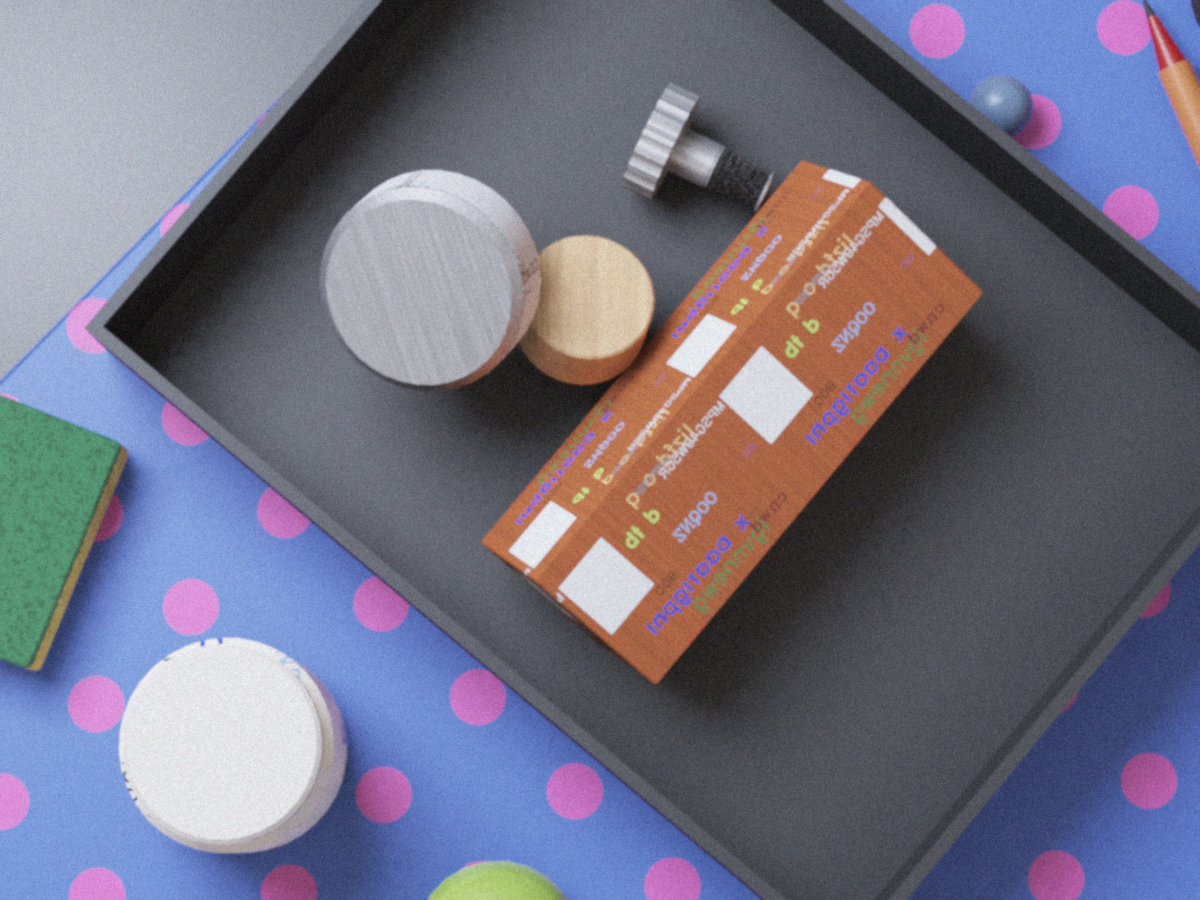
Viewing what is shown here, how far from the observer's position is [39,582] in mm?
1594

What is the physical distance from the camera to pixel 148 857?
161.4 cm

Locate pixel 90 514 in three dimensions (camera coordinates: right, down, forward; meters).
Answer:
(-0.210, 0.027, 1.597)

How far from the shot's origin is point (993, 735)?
5.298 feet

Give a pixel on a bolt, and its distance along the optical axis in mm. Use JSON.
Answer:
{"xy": [690, 155], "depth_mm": 1606}

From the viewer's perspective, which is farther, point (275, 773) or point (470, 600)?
point (470, 600)

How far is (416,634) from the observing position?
5.324ft

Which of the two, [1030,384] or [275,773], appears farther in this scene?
[1030,384]

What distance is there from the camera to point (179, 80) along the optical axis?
7.766 feet

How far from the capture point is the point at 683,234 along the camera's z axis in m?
1.64

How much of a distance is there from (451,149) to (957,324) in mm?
226

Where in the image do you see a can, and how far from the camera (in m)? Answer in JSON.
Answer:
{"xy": [430, 280], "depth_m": 1.538}

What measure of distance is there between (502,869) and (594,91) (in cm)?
33.3

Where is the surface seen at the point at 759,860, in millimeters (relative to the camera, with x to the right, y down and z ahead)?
(66, 171, 1610)

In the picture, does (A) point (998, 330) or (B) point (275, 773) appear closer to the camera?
(B) point (275, 773)

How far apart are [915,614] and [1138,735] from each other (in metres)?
0.11

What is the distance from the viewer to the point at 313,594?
1624 mm

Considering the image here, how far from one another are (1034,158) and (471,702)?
0.33 meters

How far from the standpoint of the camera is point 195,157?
7.751 ft
